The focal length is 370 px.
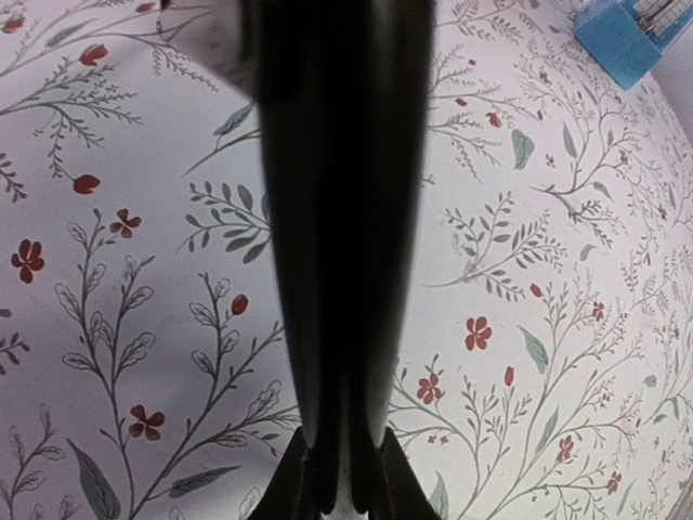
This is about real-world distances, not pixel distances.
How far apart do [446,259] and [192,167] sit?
11.9 cm

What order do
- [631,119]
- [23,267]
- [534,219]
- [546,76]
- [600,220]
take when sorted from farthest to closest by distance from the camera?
[631,119] → [546,76] → [600,220] → [534,219] → [23,267]

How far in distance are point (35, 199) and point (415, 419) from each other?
7.29 inches

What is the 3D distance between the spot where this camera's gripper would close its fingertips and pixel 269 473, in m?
0.049

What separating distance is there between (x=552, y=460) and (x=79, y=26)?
0.350 m

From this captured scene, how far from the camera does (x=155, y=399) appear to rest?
4.54 inches

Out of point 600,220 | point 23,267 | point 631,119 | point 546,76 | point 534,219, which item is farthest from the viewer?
point 631,119

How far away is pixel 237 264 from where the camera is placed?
13.7 centimetres

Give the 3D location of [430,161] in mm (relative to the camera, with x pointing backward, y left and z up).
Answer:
(-178, -44, 47)

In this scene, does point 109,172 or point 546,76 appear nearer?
point 109,172

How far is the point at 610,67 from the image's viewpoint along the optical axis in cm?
29.2

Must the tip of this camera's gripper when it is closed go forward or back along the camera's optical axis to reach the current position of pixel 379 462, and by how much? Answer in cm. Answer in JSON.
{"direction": "back", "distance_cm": 2.6}

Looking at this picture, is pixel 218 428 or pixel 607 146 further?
pixel 607 146

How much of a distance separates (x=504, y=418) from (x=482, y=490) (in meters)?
0.037

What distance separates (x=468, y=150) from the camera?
18.9 centimetres

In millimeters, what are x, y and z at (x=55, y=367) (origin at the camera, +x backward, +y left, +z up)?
(-105, 108, -42)

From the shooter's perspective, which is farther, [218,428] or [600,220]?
[600,220]

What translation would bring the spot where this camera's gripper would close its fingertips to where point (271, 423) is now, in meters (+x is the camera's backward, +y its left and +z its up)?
(-0.032, 0.027, -0.011)

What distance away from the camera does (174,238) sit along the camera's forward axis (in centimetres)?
13.2

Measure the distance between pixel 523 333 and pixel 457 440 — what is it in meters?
0.065

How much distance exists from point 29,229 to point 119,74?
83 millimetres

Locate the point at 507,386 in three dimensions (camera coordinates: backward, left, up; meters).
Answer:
(-0.161, -0.080, -0.064)

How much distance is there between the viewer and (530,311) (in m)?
0.176

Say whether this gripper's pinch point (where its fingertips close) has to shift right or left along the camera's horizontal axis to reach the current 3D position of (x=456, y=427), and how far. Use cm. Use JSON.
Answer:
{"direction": "right", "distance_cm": 5.0}

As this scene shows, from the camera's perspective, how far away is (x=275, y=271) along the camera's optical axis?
14.1 cm

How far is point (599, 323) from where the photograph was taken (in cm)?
19.3

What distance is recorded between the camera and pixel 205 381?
0.123 meters
